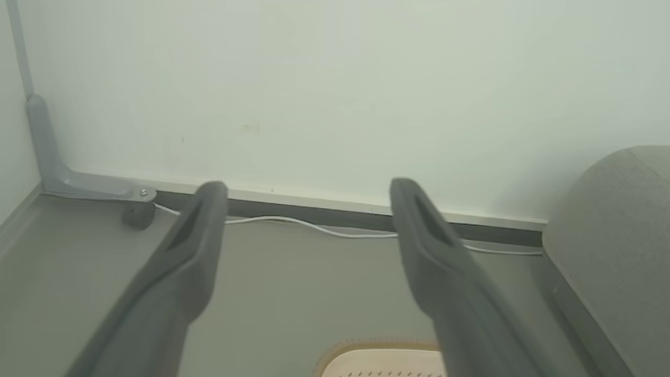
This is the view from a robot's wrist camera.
Query: Which is closest to the camera between the point at (311,328) and the point at (667,206)?
A) the point at (311,328) B) the point at (667,206)
Result: B
Query: Need depth of the point at (467,66) from the camera.
A) 46.7 centimetres B) 71.3 centimetres C) 20.0 centimetres D) 30.6 centimetres
Result: B
Query: which is deeper the point at (238,79) or the point at (248,235)
A) the point at (238,79) B) the point at (248,235)
Result: B
Query: What distance separates the point at (37,62) from the camera?
A) 66.0 centimetres B) 111.8 centimetres
Result: A
Query: Compute the depth of the point at (583,374) in camera coordinates.
A) 69.3 centimetres B) 212.1 centimetres C) 146.1 centimetres D) 100.6 centimetres
Result: A
Query: Distance between the point at (583,374) and the point at (467,66) please
A) 55.2 centimetres B) 14.5 centimetres C) 7.4 centimetres D) 28.2 centimetres
Result: A
